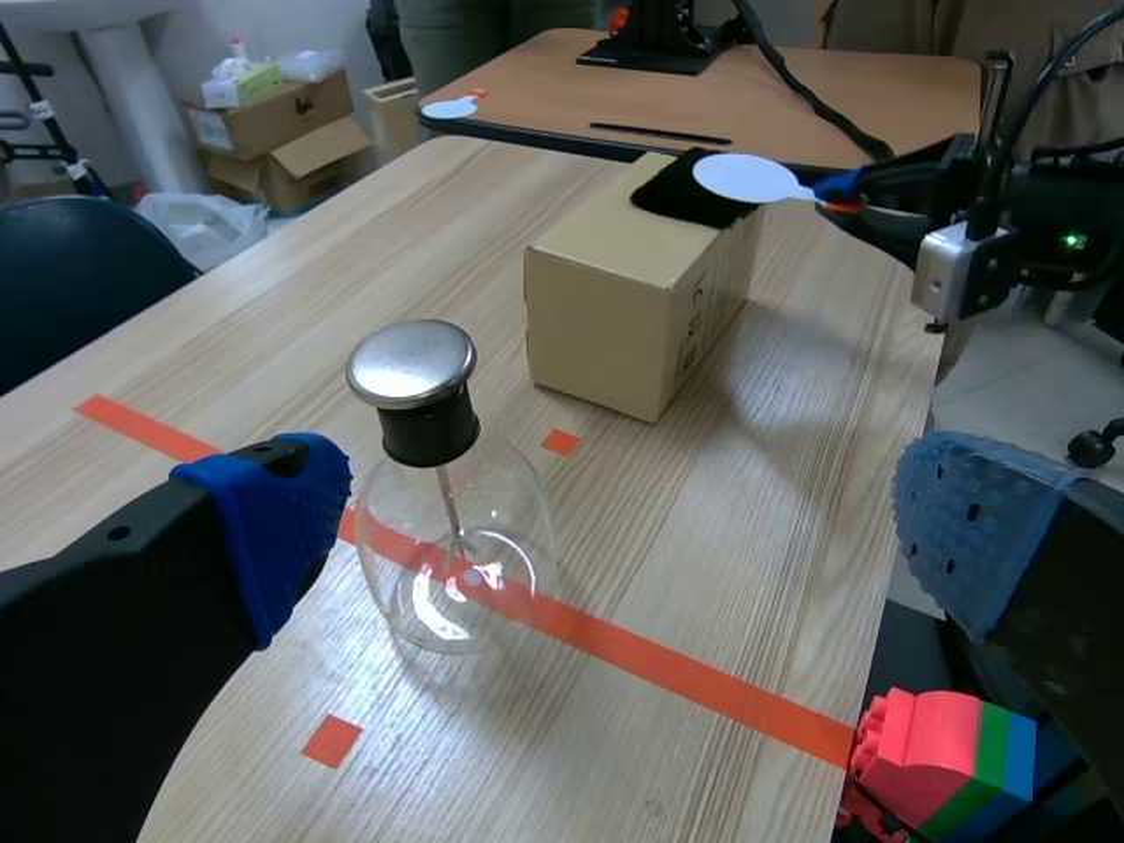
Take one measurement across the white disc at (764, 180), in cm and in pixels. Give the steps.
Physical span ≈ 7.8 cm
Endpoints: (692, 169), (808, 188)
Span in pixels = √((808 - 692)² + (188 - 169)²) = 118 px
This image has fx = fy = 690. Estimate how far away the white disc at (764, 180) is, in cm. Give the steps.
Distance = focal length × physical span / span in pixels = 690 × 7.8 / 118 = 45.6 cm
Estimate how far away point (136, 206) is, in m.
2.037
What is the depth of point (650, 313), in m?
0.398
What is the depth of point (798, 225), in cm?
64.4
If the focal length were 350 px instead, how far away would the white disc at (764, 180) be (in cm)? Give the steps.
Distance = focal length × physical span / span in pixels = 350 × 7.8 / 118 = 23.1 cm
